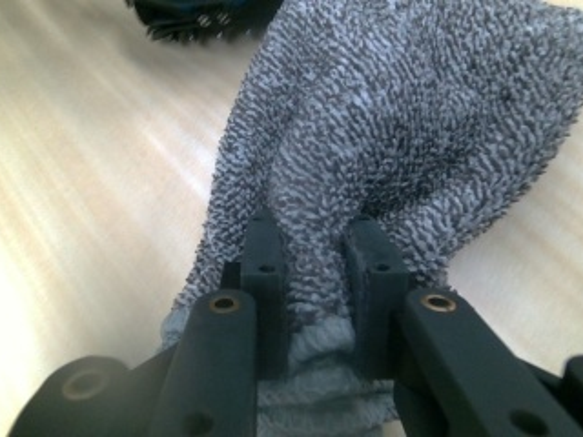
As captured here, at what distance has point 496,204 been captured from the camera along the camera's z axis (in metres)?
0.093

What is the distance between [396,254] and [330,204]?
0.017 meters

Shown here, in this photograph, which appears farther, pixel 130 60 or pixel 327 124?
pixel 130 60

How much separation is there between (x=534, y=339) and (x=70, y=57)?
19.8cm

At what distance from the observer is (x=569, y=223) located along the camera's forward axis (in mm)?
126

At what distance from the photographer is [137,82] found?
0.510 ft

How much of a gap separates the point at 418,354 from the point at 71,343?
0.108m

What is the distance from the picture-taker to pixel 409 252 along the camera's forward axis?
0.302 ft

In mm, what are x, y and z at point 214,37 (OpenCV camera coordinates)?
(-32, -74, 159)

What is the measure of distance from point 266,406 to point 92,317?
0.072 m

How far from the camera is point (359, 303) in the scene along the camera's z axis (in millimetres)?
76

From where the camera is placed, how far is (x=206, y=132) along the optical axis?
145mm

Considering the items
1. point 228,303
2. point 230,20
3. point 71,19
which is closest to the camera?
point 228,303

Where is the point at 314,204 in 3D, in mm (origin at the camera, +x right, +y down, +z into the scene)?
(5, -3, 85)

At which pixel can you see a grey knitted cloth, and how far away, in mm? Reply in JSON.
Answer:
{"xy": [398, 137], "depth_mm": 89}

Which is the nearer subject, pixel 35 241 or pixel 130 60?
pixel 35 241

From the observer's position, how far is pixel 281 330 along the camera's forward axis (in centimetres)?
7.1

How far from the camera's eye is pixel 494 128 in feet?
0.305
